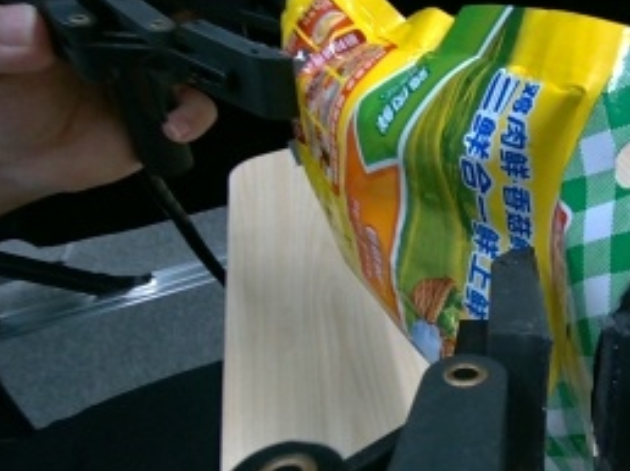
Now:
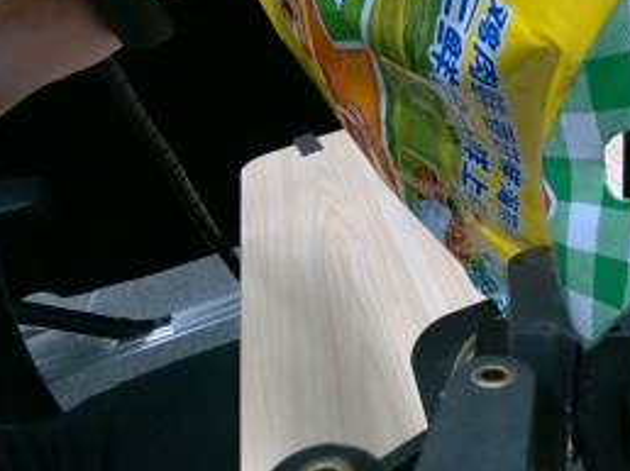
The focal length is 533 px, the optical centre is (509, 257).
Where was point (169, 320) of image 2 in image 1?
[150, 279]
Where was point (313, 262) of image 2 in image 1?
[306, 304]
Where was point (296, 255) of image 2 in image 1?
[287, 292]
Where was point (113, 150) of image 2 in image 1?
hidden
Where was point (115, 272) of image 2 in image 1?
[95, 226]
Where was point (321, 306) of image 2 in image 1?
[312, 364]
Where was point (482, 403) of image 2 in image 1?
on the gripper
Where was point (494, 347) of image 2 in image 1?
on the gripper
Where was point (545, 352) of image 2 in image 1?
on the gripper
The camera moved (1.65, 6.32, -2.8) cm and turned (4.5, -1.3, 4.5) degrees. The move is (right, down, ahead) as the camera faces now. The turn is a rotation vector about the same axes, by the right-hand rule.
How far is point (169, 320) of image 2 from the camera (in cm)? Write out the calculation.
Same point in image 1: (150, 279)
Lens distortion: small
Without the rotation = (150, 279) rotated by (-4.5, 1.3, -4.5) degrees = (169, 348)
Parallax in y = 348 − 320 = 28 px
Pixels from centre = 348 − 257 = 91 px
Depth = (focal length × move down − pixels from centre × move ahead) ÷ parallax = (533 × 6.32 − 91 × (-2.8)) ÷ 28 = (3368.56 − (-254.8)) ÷ 28 = 3623.36 ÷ 28 = 129.4 cm
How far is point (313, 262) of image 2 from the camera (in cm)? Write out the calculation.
Same point in image 1: (306, 304)
Lens distortion: small
Without the rotation = (306, 304) rotated by (-4.5, 1.3, -4.5) degrees = (323, 361)
Parallax in y = 361 − 262 = 99 px
Pixels from centre = 361 − 257 = 104 px
Depth = (focal length × move down − pixels from centre × move ahead) ÷ parallax = (533 × 6.32 − 104 × (-2.8)) ÷ 99 = (3368.56 − (-291.2)) ÷ 99 = 3659.76 ÷ 99 = 37.0 cm
